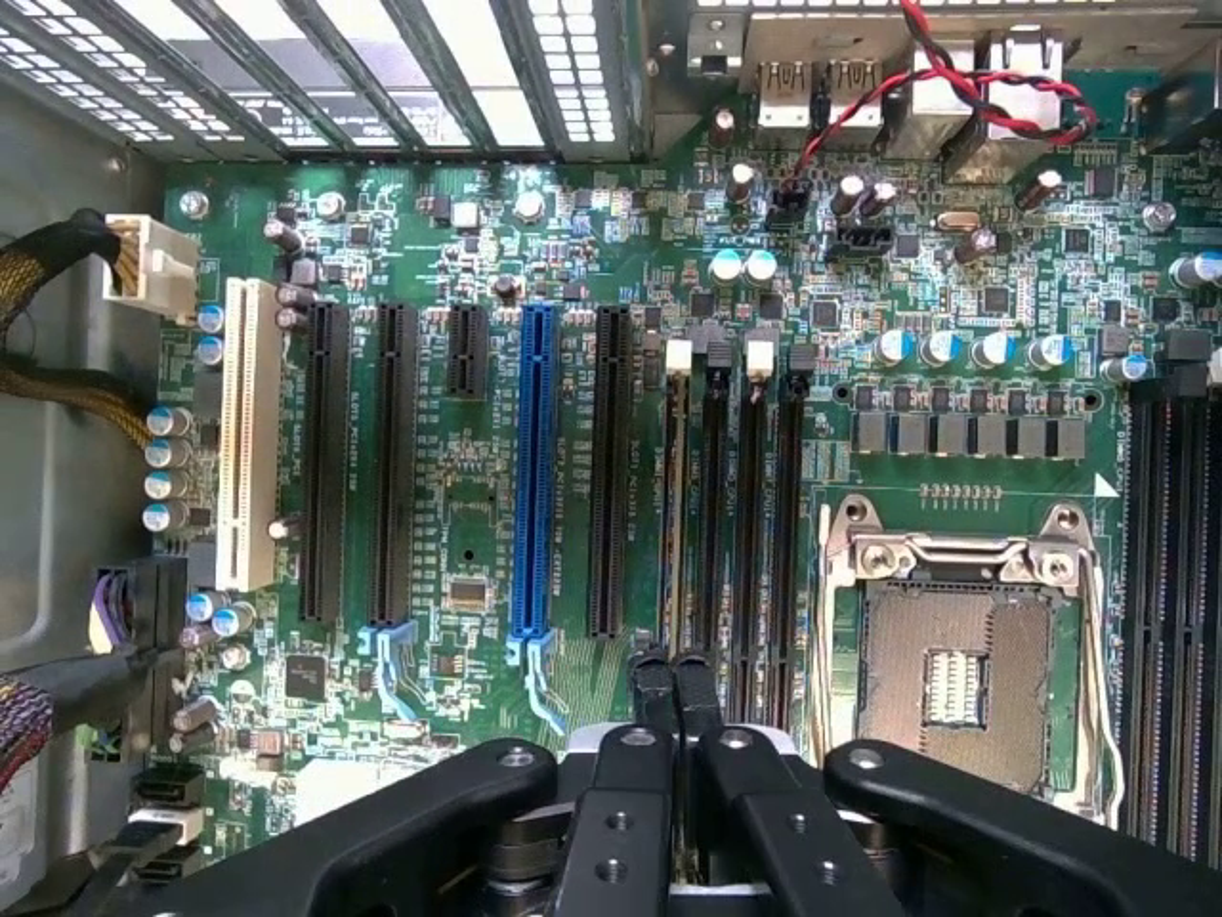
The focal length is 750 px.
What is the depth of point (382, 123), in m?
0.20
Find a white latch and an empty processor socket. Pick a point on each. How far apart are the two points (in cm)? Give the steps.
White latch: pixel (676, 354), depth ~ 19.1 cm
Empty processor socket: pixel (955, 660), depth ~ 20.2 cm
Difference in the image plane ~ 11.1 cm
Depth difference = 20.2 - 19.1 = 1.1 cm
Distance = sqrt(difference in the image plane**2 + depth difference**2) = sqrt(11.1**2 + 1.1**2) = 11.2 cm
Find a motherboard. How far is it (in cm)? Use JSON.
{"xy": [459, 633], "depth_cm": 21.5}
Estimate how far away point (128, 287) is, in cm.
19.4
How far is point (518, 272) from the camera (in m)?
0.21
